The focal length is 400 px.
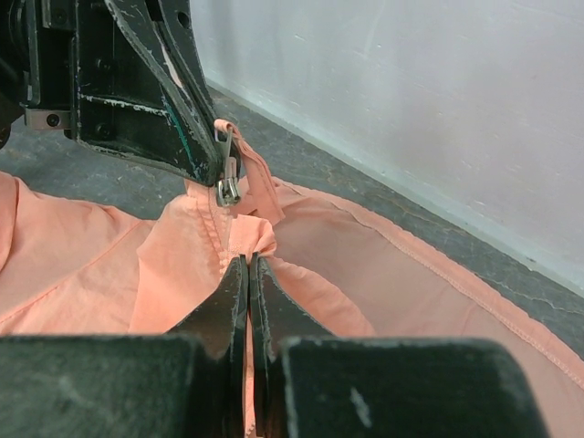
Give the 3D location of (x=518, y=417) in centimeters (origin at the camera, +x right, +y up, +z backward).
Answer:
(1.7, -1.5, -3.2)

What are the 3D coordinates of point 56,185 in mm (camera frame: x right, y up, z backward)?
(-261, 37, -412)

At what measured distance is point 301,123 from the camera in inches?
20.67

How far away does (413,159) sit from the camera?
1.446 ft

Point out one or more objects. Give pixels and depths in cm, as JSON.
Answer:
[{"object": "small metal zipper slider", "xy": [228, 189], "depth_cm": 16.4}]

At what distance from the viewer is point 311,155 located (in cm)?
47.2

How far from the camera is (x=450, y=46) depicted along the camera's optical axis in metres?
0.356

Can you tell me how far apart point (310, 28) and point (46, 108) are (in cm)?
34.6

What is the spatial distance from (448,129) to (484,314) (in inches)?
6.93

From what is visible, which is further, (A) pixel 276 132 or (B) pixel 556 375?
(A) pixel 276 132

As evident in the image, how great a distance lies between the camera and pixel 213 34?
567mm

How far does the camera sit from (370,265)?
0.361 m

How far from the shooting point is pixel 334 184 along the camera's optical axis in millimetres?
437

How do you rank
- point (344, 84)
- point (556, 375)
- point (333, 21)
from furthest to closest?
point (344, 84) → point (333, 21) → point (556, 375)

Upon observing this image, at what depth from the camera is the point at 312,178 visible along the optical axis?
44.4 centimetres

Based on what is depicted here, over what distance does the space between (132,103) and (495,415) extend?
17.4 cm

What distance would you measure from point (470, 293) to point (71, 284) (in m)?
0.340
